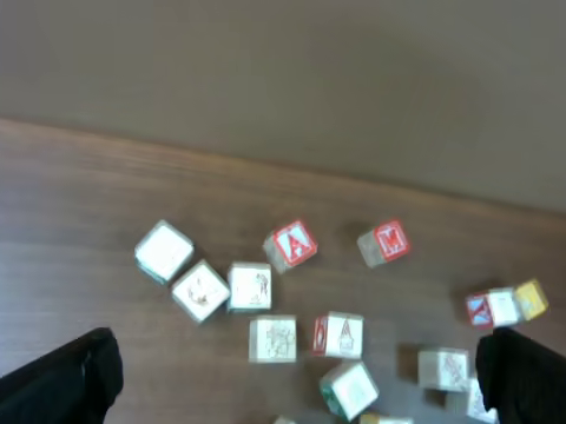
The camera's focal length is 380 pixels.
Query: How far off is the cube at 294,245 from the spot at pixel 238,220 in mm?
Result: That's roughly 58mm.
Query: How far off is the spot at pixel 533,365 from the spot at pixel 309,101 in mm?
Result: That's roughly 239mm.
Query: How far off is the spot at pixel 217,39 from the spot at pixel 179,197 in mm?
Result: That's roughly 143mm.
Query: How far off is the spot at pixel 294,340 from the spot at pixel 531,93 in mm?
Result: That's roughly 249mm.
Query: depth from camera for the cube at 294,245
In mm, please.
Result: 309mm.
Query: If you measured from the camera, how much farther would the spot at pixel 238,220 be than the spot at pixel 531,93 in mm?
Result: by 74mm
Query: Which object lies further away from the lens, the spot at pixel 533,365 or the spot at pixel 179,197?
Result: The spot at pixel 179,197 is further away.
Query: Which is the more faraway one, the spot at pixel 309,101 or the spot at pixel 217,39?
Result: I'd go with the spot at pixel 309,101.
